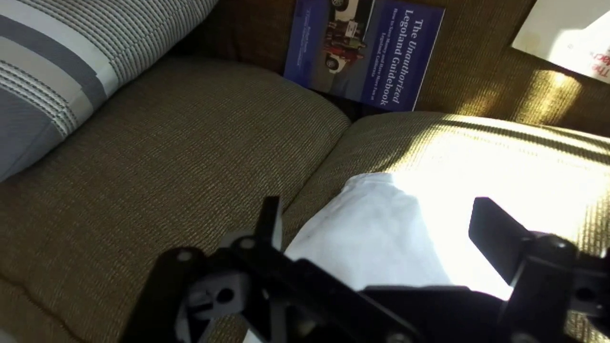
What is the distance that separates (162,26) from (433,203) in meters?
0.412

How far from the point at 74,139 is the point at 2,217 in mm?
106

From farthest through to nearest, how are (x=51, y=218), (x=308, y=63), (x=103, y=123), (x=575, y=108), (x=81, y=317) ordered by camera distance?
1. (x=308, y=63)
2. (x=575, y=108)
3. (x=103, y=123)
4. (x=51, y=218)
5. (x=81, y=317)

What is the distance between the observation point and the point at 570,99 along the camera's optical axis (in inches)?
17.71

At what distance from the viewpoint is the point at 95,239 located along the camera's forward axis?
12.93 inches

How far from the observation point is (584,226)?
0.909 feet

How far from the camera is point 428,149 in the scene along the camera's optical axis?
1.220 feet

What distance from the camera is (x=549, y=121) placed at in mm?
467

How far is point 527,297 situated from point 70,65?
1.467 ft

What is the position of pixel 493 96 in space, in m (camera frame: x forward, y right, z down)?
(0.486, 0.259, -0.106)

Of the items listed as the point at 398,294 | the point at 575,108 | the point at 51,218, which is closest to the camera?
the point at 398,294

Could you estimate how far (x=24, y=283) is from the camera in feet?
1.142

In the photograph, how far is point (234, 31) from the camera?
638mm

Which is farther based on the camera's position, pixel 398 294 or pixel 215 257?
pixel 215 257

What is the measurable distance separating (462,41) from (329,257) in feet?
1.265

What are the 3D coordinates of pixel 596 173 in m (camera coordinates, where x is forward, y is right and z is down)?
(0.320, 0.264, 0.001)

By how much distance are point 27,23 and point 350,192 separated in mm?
375

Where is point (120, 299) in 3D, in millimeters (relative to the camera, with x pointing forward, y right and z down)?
(310, -166, 113)

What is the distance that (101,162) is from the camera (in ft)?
1.207

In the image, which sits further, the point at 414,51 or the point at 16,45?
the point at 414,51

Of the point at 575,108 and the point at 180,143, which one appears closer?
the point at 180,143

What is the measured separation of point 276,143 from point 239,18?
31.8cm

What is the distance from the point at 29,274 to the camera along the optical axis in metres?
0.346
